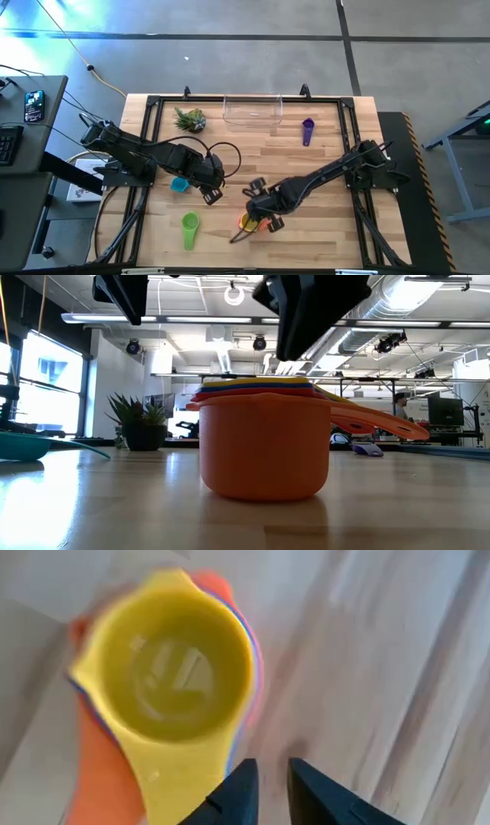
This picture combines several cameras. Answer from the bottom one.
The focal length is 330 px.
(1) I need to point straight at the yellow cup at (168,685). How much left/right, how much up/down?
Solution: Left: 5.5 centimeters, then up: 0.6 centimeters.
(2) how far forward along the gripper's axis is the yellow cup at (168,685) relative to the finger tips
Solution: 8.8 centimeters.
